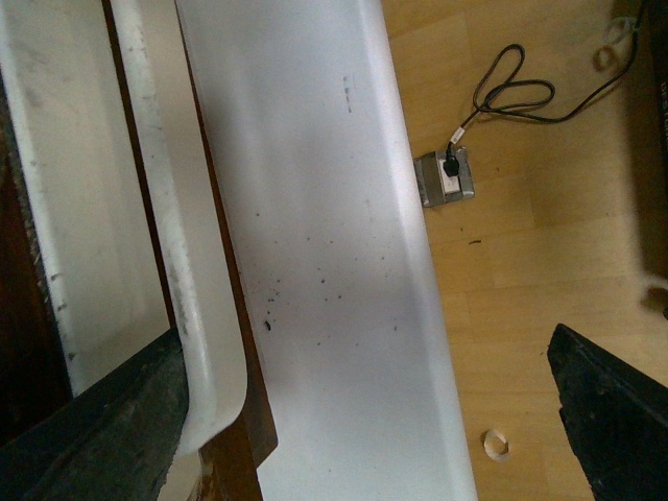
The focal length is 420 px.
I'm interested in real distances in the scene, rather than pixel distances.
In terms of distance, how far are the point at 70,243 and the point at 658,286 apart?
1.013 metres

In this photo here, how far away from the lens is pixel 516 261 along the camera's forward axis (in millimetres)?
925

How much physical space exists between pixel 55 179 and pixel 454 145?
943 millimetres

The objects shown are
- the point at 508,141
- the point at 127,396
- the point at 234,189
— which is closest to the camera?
the point at 127,396

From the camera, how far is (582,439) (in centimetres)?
8.7

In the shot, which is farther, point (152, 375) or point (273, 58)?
point (273, 58)

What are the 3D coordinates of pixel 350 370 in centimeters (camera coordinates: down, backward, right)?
(7.1, -26.1, 1.0)

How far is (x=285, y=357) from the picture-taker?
11.05 inches

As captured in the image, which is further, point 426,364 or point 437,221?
point 437,221

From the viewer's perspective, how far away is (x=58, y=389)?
88 millimetres

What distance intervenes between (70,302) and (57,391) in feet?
0.063

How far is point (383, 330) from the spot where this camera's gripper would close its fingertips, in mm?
150

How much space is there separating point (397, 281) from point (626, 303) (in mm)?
828

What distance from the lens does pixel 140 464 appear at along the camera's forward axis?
0.076 m

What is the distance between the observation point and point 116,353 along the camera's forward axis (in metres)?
0.096

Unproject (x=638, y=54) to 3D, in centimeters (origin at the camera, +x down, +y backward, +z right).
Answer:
(-38.3, -78.5, 57.8)

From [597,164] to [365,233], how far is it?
31.54 inches

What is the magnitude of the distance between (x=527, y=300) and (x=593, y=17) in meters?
0.584

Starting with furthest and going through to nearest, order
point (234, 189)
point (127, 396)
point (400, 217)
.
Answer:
point (234, 189) > point (400, 217) > point (127, 396)

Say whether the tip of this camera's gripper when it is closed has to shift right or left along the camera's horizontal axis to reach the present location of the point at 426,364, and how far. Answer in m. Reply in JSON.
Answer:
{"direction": "right", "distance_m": 0.044}

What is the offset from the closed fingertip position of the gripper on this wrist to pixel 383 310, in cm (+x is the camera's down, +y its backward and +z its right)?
(1.1, -14.5, 2.0)

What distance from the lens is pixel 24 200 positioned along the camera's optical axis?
87 millimetres

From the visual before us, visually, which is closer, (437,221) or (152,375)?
(152,375)

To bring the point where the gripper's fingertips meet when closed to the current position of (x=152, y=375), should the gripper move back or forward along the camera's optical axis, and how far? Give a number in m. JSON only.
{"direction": "back", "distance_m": 0.024}

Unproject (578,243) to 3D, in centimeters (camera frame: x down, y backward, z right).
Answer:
(-2.7, -86.8, 51.3)

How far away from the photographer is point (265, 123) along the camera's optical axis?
26.5 cm

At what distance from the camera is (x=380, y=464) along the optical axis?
261 millimetres
